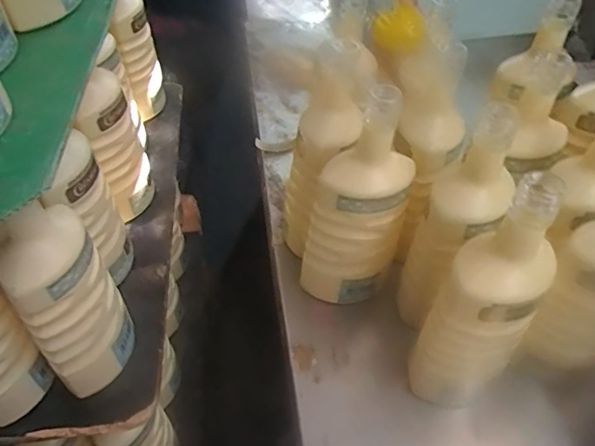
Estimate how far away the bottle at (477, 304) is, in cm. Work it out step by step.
Edge pixels: (554, 174), (431, 403)
Actual span: about 22.3 cm
Span in pixels = sqrt((554 - 431)^2 + (403 - 174)^2) = 260 px
Focal length: about 520 px
Depth = focal length * actual span / span in pixels = 520 * 22.3 / 260 = 44.6 cm
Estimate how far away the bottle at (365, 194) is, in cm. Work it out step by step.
Edge pixels: (390, 84), (334, 303)
Actual span: about 23.2 cm
Span in pixels = sqrt((390 - 334)^2 + (303 - 84)^2) = 226 px
Depth = focal length * actual span / span in pixels = 520 * 23.2 / 226 = 53.4 cm
